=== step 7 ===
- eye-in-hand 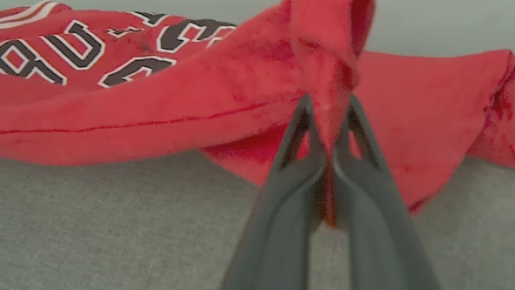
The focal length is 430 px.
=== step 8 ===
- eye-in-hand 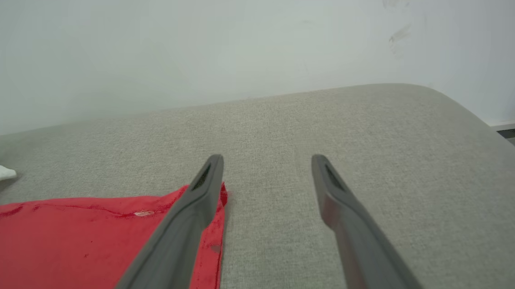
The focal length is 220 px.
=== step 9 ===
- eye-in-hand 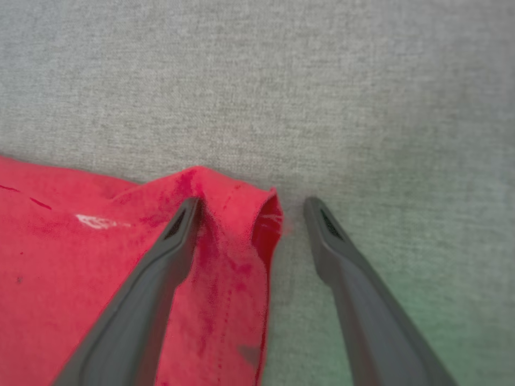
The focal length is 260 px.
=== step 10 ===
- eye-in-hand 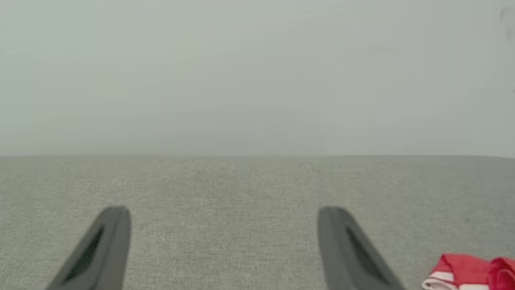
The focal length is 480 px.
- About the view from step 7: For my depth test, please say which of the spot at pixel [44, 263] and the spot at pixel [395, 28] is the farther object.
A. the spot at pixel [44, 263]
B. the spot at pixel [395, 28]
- B. the spot at pixel [395, 28]
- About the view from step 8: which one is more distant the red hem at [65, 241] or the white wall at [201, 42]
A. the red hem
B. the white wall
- B. the white wall
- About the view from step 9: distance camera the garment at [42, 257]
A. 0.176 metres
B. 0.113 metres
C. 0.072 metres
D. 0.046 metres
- B. 0.113 metres
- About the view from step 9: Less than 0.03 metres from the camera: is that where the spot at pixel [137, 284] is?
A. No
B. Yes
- A. No
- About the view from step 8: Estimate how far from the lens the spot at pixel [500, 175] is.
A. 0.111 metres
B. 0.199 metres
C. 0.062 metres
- B. 0.199 metres
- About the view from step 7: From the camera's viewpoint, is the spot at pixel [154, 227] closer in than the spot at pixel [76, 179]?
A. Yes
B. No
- A. Yes
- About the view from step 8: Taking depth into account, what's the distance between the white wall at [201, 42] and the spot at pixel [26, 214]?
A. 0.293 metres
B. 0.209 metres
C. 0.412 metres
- C. 0.412 metres
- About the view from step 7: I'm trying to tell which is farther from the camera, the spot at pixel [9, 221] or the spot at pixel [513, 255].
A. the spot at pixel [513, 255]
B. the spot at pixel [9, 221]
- B. the spot at pixel [9, 221]
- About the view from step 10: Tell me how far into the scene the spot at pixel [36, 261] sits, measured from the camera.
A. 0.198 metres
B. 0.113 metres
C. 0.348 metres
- C. 0.348 metres
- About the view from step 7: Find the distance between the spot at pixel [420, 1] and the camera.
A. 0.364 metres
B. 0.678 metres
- A. 0.364 metres
